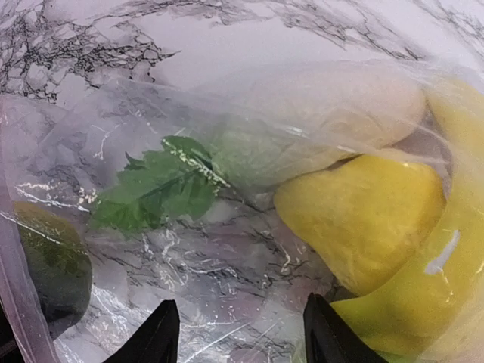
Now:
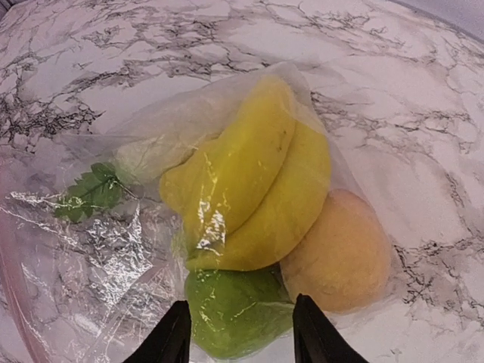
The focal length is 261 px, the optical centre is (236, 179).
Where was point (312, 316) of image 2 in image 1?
on the gripper
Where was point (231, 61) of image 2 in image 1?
[369, 32]
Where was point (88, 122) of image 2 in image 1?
[150, 63]
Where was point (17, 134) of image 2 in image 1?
[33, 65]
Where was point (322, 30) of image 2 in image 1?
[459, 32]
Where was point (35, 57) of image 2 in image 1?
out of view
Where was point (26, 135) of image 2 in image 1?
[48, 68]
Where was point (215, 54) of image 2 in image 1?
[348, 15]
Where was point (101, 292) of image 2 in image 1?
hidden
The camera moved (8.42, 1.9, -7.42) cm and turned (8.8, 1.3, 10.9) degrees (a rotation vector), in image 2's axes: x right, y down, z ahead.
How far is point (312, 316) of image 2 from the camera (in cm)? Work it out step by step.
Same point in image 1: it moves with the camera, so can't triangulate
Depth ≈ 7.6 cm
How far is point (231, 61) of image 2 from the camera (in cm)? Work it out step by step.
Same point in image 1: (369, 32)
Lens distortion: too large to triangulate
Depth ≈ 25.5 cm
